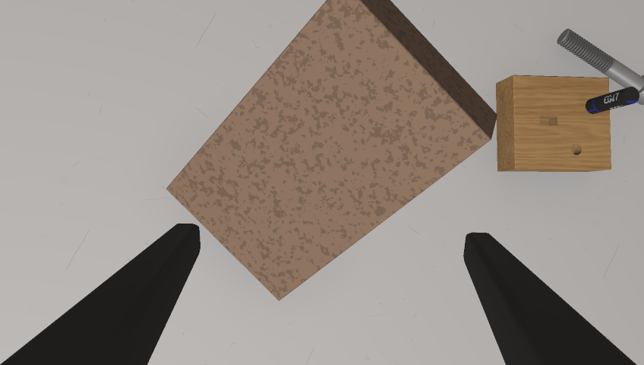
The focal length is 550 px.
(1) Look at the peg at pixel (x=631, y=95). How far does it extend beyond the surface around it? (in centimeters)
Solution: about 3.6 centimetres
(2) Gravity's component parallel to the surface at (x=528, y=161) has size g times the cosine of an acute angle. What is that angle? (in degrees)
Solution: about 90 degrees
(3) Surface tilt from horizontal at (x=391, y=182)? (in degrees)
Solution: about 40 degrees
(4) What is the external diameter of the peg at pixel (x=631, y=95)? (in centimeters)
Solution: about 1.0 centimetres
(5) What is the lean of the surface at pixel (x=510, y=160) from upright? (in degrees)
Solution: about 0 degrees
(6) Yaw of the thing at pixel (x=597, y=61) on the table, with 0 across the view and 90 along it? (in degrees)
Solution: about 30 degrees
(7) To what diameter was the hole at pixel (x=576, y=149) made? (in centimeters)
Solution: about 0.7 centimetres
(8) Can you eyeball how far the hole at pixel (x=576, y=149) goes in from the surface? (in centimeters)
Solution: about 0.8 centimetres
